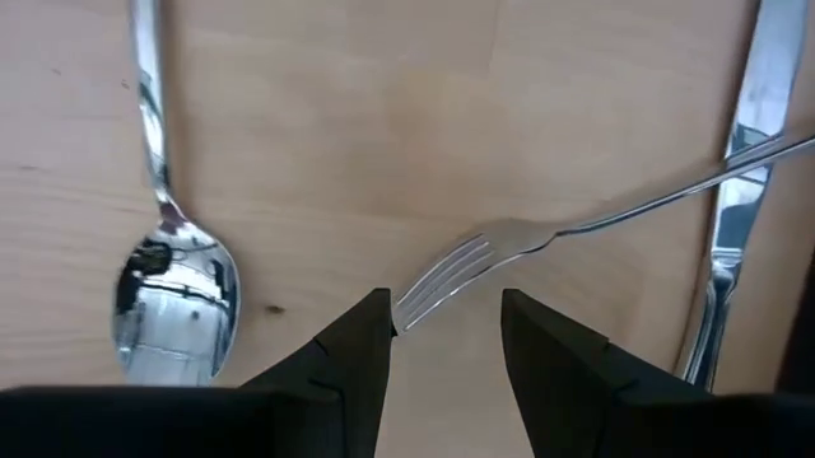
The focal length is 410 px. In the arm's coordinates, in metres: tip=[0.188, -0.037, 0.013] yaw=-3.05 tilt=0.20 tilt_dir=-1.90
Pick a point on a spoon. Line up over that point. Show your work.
Spoon: at (175, 286)
Spot straight below the gripper: (436, 275)
Error right in the image ≈ -0.075 m
Error up in the image ≈ 0.002 m
Image right, in the arm's axes = (cos(yaw), sin(yaw)) = (cos(-3.05), sin(-3.05)) = (-0.996, -0.091)
Image up, in the arm's axes = (-sin(yaw), cos(yaw)) = (0.091, -0.996)
Move = error right × image right + error up × image up = -0.075 × (-0.996, -0.091) + 0.002 × (0.091, -0.996) = (0.075, 0.005) m
New position = tip + move = (0.188, -0.037) + (0.075, 0.005) = (0.263, -0.032) m
Length of the move = √(0.075² + 0.005²) = 0.075 m
Lined up before moving (within 0.02 m)? 0.075 ≥ 0.02, so no
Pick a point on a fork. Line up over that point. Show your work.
Fork: at (460, 267)
Spot straight below the gripper: (436, 275)
Error right in the image ≈ 0.007 m
Error up in the image ≈ 0.002 m
Image right, in the arm's axes = (cos(yaw), sin(yaw)) = (cos(-3.05), sin(-3.05)) = (-0.996, -0.091)
Image up, in the arm's axes = (-sin(yaw), cos(yaw)) = (0.091, -0.996)
Move = error right × image right + error up × image up = 0.007 × (-0.996, -0.091) + 0.002 × (0.091, -0.996) = (-0.007, -0.003) m
New position = tip + move = (0.188, -0.037) + (-0.007, -0.003) = (0.181, -0.040) m
Length of the move = √((-0.007)² + (-0.003)²) = 0.008 m
Lined up before moving (within 0.02 m)? 0.008 < 0.02, so yes
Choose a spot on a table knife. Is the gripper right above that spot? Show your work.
Table knife: at (732, 192)
Spot straight below the gripper: (436, 275)
Error right in the image ≈ 0.099 m
Error up in the image ≈ 0.027 m
Image right, in the arm's axes = (cos(yaw), sin(yaw)) = (cos(-3.05), sin(-3.05)) = (-0.996, -0.091)
Image up, in the arm's axes = (-sin(yaw), cos(yaw)) = (0.091, -0.996)
Move = error right × image right + error up × image up = 0.099 × (-0.996, -0.091) + 0.027 × (0.091, -0.996) = (-0.096, -0.036) m
New position = tip + move = (0.188, -0.037) + (-0.096, -0.036) = (0.092, -0.073) m
Length of the move = √((-0.096)² + (-0.036)²) = 0.103 m
Lined up (within 0.02 m)? 0.103 ≥ 0.02, so no
